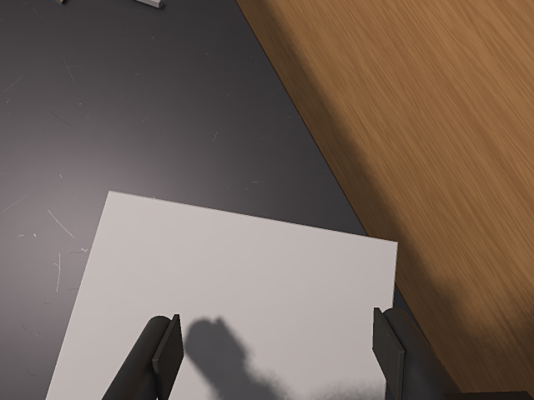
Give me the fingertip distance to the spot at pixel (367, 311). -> 4.9 centimeters
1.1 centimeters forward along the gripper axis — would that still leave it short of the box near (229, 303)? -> Yes
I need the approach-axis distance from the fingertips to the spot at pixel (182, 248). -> 3.3 centimeters
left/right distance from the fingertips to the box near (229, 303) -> Left: 2.2 centimeters
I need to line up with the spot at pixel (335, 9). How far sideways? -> Right: 7.7 centimeters
